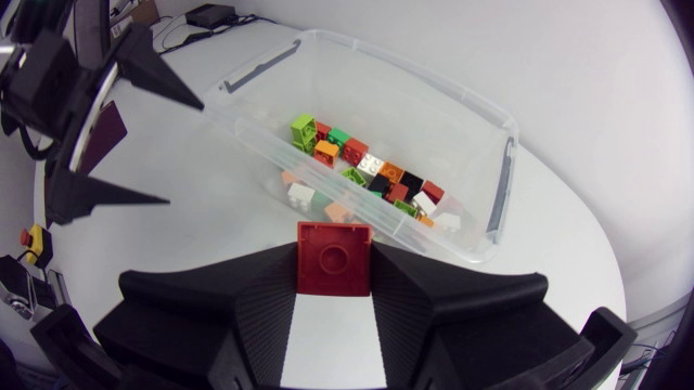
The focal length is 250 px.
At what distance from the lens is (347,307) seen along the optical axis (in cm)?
27.1

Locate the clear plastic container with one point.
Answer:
(493, 163)

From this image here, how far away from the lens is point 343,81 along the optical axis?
12.13 inches

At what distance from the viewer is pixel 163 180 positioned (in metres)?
0.348

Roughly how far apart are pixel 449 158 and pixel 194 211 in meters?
0.366

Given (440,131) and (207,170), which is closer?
(440,131)

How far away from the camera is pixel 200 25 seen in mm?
696

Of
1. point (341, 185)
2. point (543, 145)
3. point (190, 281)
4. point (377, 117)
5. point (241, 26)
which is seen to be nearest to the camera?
point (190, 281)

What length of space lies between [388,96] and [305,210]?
0.582 feet

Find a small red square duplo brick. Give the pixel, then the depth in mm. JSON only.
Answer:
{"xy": [334, 249], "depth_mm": 98}

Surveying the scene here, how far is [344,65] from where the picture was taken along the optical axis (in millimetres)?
290

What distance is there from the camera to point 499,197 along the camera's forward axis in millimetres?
173

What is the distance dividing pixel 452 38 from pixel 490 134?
1.034 feet

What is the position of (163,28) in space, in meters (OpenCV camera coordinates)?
(-0.802, -0.711, 0.756)

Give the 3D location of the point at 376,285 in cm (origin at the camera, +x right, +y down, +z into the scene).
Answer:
(1.5, 3.8, 8.5)

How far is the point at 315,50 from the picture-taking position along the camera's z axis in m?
0.293

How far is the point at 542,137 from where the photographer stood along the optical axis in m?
0.402

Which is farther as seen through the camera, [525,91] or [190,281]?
[525,91]

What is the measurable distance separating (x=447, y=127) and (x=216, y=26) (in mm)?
856
